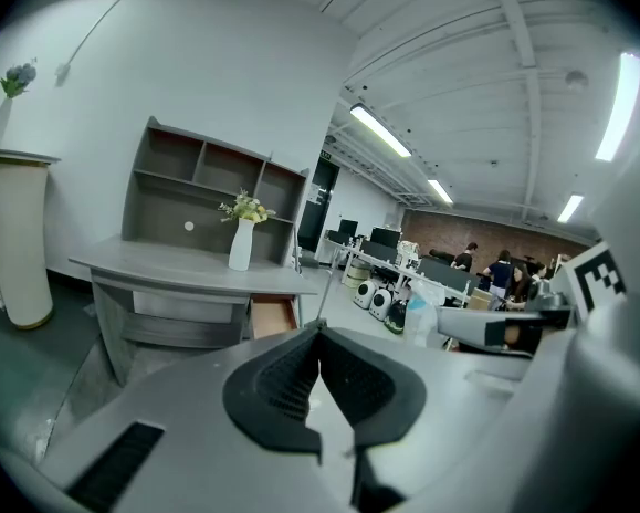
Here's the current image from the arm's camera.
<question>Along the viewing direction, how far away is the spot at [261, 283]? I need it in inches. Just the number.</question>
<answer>26.4</answer>
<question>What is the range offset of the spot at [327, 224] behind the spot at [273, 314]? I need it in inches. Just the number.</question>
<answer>146.6</answer>
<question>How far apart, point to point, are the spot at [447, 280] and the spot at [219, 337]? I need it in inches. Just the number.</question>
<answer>94.2</answer>
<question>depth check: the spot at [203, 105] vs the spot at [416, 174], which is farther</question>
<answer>spot at [416, 174]</answer>
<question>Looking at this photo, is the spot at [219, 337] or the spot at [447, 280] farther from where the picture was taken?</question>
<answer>spot at [447, 280]</answer>
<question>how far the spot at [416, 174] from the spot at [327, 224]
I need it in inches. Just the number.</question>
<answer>100.8</answer>
